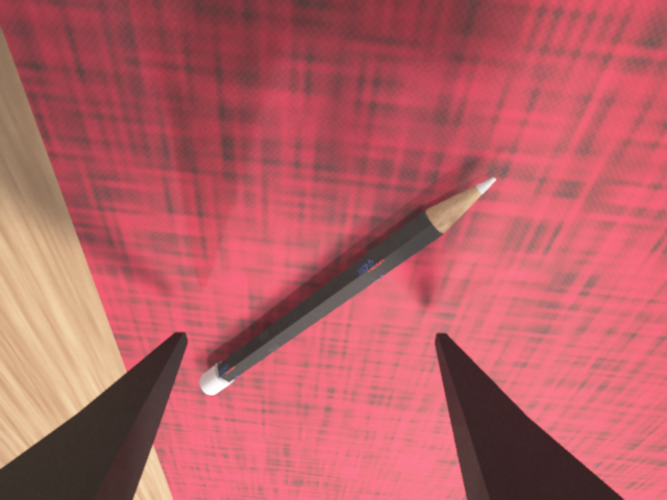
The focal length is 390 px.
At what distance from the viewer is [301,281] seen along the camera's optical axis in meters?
0.114

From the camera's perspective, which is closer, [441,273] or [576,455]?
[441,273]

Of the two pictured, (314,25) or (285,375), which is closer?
(314,25)

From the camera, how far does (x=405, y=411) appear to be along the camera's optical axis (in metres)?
0.152

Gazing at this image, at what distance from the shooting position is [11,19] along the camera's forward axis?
0.253 feet

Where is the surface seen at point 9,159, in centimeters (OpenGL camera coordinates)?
(-8.2, 2.3, -9.9)

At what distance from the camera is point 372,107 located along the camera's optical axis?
0.274ft

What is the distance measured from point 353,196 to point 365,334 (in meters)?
0.051

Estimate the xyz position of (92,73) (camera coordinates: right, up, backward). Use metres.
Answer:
(-0.051, 0.038, -0.083)

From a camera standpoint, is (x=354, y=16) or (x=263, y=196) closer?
(x=354, y=16)

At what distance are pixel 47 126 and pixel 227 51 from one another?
4.8cm

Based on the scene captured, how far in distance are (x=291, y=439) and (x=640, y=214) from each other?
0.150 metres

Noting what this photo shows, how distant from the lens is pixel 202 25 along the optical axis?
0.250ft

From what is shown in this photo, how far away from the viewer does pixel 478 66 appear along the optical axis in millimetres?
78

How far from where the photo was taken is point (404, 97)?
3.23 inches

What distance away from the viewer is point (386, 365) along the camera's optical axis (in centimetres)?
13.5

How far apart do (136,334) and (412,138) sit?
111 millimetres
